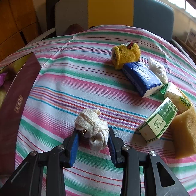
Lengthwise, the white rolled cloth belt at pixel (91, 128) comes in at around 5.1 centimeters.
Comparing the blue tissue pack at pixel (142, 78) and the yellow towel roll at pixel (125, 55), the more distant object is the yellow towel roll.
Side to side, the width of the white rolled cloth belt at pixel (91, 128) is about 3.2 centimeters.
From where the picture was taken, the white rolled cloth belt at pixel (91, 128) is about 10.5 centimeters away.
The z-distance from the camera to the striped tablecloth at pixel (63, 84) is 17.5 centimeters.
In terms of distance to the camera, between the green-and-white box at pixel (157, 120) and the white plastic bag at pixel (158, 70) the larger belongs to the white plastic bag.
